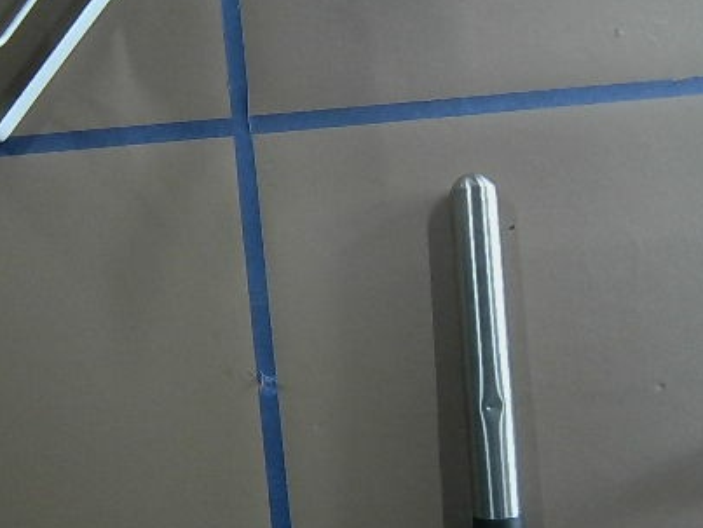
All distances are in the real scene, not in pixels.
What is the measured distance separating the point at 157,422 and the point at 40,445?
5.9cm

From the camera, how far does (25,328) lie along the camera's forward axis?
412 millimetres

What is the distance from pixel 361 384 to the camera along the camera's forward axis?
16.51 inches

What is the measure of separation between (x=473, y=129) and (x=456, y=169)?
0.024 meters

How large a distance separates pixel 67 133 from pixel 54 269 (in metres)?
0.070

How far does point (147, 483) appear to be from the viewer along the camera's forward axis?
1.345 feet

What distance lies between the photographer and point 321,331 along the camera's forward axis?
0.420 metres

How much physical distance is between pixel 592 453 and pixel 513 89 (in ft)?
0.648

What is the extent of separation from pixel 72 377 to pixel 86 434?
0.030m

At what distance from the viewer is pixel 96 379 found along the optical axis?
1.352 feet

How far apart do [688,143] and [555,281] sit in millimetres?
105

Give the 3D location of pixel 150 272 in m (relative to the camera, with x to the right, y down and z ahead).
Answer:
(-0.103, 0.005, 0.418)

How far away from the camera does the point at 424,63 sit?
0.433 meters

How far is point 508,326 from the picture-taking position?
16.76 inches

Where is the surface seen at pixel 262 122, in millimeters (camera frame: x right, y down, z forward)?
(-46, -74, 426)

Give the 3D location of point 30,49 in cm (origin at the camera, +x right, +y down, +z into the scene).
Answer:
(-16.4, -11.0, 41.9)

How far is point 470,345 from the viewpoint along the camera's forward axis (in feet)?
1.346

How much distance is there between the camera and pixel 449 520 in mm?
417
